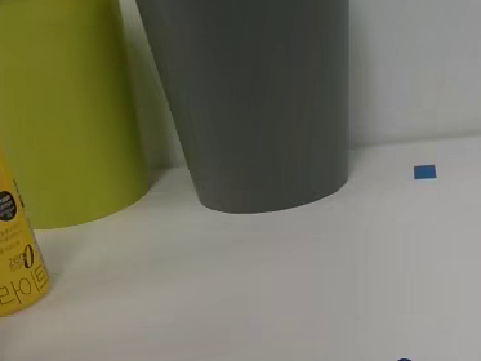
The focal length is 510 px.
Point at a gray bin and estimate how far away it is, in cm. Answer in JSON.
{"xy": [249, 53], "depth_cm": 40.0}
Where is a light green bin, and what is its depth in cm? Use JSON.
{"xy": [56, 79], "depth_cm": 47.3}
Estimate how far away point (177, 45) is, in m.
0.415
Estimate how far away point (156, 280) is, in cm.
38.3
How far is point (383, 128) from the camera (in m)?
0.578
